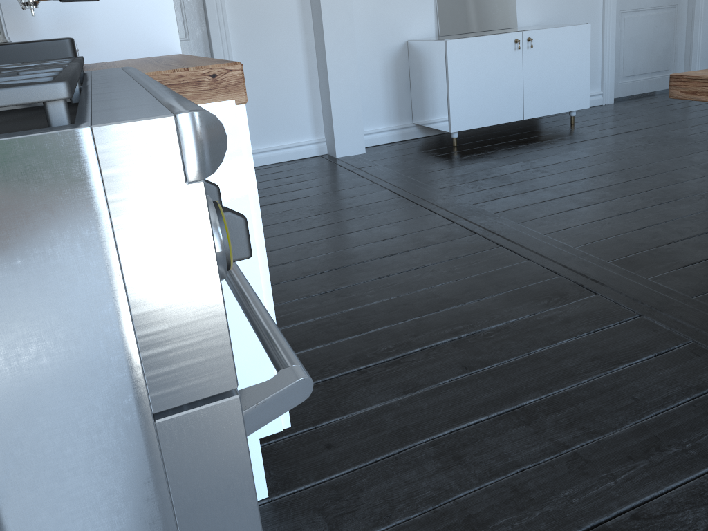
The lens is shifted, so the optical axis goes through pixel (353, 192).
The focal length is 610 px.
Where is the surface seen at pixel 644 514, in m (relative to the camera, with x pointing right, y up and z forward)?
(0.54, -0.60, 1.13)

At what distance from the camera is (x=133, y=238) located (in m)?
0.35

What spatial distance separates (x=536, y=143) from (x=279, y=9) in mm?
1949

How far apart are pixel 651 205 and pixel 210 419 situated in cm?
276

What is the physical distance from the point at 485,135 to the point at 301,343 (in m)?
3.03

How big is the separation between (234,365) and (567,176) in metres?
3.17

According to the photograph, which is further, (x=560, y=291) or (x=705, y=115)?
(x=705, y=115)

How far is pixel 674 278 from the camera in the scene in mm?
2030

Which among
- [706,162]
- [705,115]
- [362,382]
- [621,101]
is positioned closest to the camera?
[362,382]

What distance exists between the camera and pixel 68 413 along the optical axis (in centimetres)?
35

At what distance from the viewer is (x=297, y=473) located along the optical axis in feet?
4.33

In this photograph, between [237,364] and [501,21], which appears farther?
[501,21]

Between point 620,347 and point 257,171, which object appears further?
point 257,171

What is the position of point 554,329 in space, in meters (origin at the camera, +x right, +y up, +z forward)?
(0.59, -0.40, 1.79)

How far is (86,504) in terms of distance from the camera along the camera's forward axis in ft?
1.22

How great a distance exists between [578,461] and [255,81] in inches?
131

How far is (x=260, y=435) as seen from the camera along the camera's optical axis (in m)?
1.22

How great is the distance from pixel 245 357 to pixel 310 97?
3267 millimetres

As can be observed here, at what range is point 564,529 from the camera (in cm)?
112

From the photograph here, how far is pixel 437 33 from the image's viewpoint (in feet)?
14.9

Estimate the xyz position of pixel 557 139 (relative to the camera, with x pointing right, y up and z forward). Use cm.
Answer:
(140, 37, 418)

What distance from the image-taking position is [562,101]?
175 inches

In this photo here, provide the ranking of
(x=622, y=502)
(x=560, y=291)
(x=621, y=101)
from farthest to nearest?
1. (x=621, y=101)
2. (x=560, y=291)
3. (x=622, y=502)
